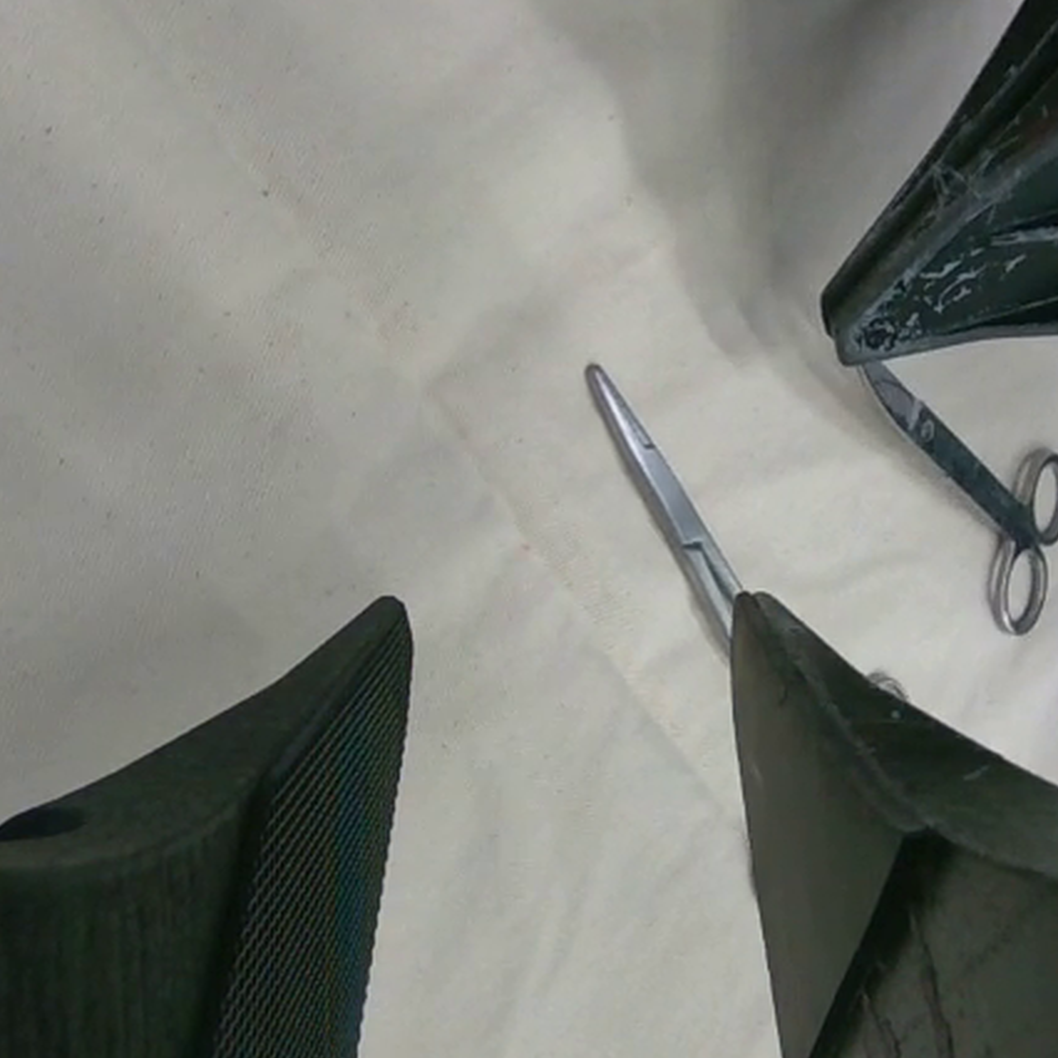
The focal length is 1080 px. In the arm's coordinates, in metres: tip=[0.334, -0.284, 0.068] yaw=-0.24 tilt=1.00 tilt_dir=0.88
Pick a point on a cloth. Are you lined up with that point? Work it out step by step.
Cloth: pixel (95, 227)
Where the gripper would land if lowered vertically: (414, 588)
Gap right in the image ≈ -0.054 m
Gap up in the image ≈ 0.056 m
Image right, in the arm's axes = (cos(yaw), sin(yaw)) = (cos(-0.24), sin(-0.24)) = (0.971, -0.238)
Image up, in the arm's axes = (-sin(yaw), cos(yaw)) = (0.238, 0.971)
Move = gap right · image right + gap up · image up = -0.054 · (0.971, -0.238) + 0.056 · (0.238, 0.971) = (-0.039, 0.067) m
Target = tip + move = (0.334, -0.284) + (-0.039, 0.067) = (0.295, -0.217) m
Distance to move = √((-0.039)² + 0.067²) = 0.078 m
Lined up (within 0.02 m)? 0.078 ≥ 0.02, so no
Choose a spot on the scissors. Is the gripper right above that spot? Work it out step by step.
Scissors: pixel (1024, 537)
Where the gripper would land if lowered vertically: (414, 588)
Gap right in the image ≈ 0.191 m
Gap up in the image ≈ 0.003 m
Image right, in the arm's axes = (cos(yaw), sin(yaw)) = (cos(-0.24), sin(-0.24)) = (0.971, -0.238)
Image up, in the arm's axes = (-sin(yaw), cos(yaw)) = (0.238, 0.971)
Move = gap right · image right + gap up · image up = 0.191 · (0.971, -0.238) + 0.003 · (0.238, 0.971) = (0.186, -0.043) m
Target = tip + move = (0.334, -0.284) + (0.186, -0.043) = (0.520, -0.327) m
Distance to move = √(0.186² + (-0.043)²) = 0.191 m
Lined up (within 0.02 m)? 0.191 ≥ 0.02, so no
